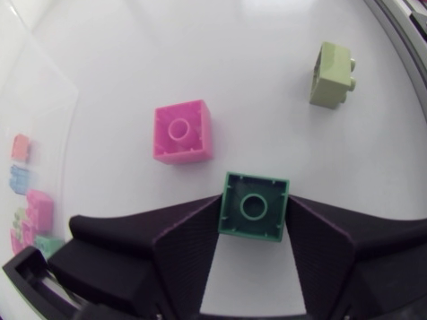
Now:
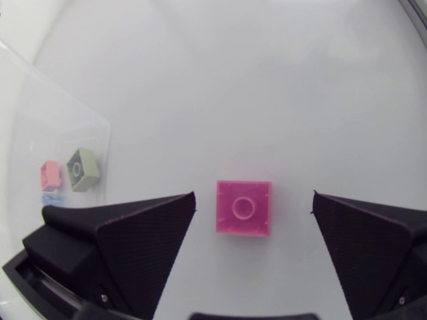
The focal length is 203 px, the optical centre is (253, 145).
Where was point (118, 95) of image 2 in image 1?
[89, 67]
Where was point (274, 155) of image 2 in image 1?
[216, 94]
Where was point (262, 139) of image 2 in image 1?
[206, 82]
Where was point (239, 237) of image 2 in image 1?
[180, 176]
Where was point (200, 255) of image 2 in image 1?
[142, 201]
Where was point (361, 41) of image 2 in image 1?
[304, 8]
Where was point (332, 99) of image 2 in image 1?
[273, 49]
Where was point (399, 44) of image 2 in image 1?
[344, 10]
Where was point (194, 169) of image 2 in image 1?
[143, 115]
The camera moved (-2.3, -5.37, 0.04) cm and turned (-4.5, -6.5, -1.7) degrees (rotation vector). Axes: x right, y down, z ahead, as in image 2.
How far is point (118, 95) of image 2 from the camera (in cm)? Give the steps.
Same point in image 1: (89, 67)
Lens distortion: too large to triangulate
Depth by eye ≈ 17.0 cm
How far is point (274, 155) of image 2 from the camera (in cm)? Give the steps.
Same point in image 1: (216, 94)
Lens distortion: small
Corrected for the turn = (216, 94) rotated by (4.5, 6.5, 1.7) degrees = (241, 77)
Disparity in y = 77 - 155 = -78 px
Pixels from centre = 77 - 145 = -68 px
Depth = (focal length × move down - pixels from centre × move ahead) / disparity = (203 × (-5.37) - (-68) × 0.04) / (-78) = (-1090.11 - (-2.72)) / (-78) = -1087.39 / (-78) = 13.9 cm
